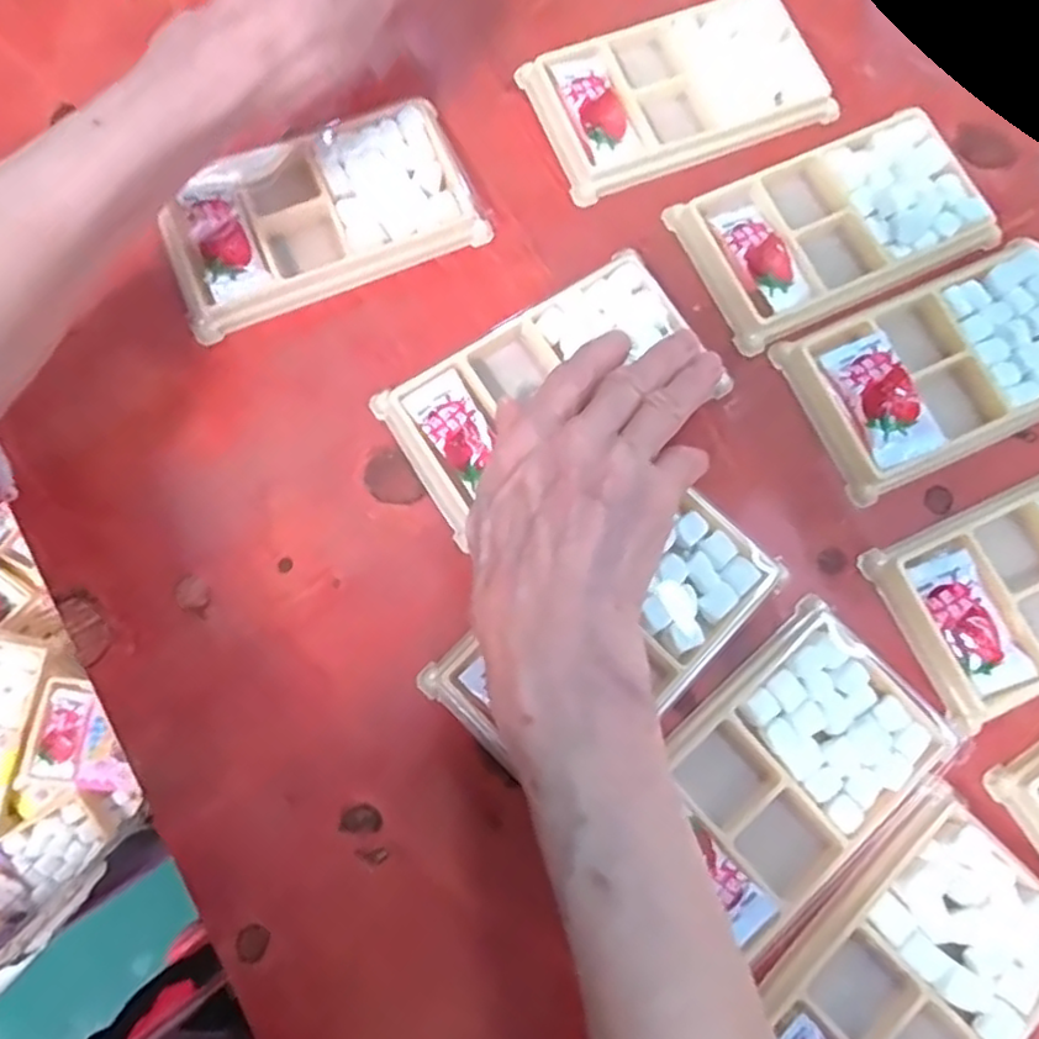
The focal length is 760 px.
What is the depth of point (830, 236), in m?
0.34
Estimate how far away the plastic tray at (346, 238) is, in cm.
34.1
